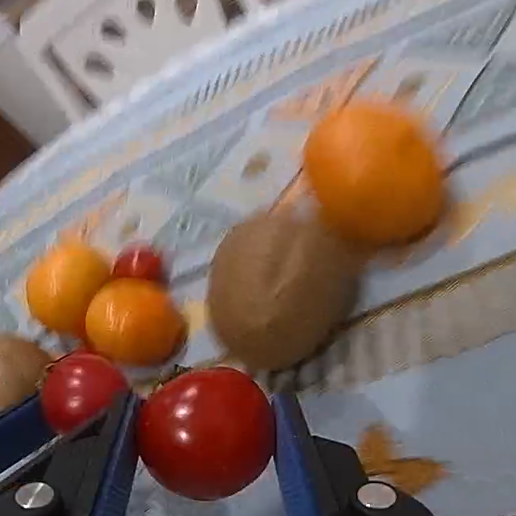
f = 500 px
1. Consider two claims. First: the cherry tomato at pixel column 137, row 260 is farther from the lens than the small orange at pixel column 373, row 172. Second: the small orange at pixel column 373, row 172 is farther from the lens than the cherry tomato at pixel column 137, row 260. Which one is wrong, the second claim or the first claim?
The second claim.
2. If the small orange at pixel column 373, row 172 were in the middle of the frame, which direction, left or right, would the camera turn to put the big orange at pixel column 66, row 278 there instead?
Left.
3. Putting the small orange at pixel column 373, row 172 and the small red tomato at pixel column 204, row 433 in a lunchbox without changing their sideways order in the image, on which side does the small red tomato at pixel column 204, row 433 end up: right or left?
Left.
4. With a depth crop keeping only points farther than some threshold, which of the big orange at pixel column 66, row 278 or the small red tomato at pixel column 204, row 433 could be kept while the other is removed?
The big orange.
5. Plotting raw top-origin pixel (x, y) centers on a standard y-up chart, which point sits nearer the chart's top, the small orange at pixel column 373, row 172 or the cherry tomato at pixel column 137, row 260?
The cherry tomato.
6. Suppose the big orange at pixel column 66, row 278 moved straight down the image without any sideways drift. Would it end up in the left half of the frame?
Yes.
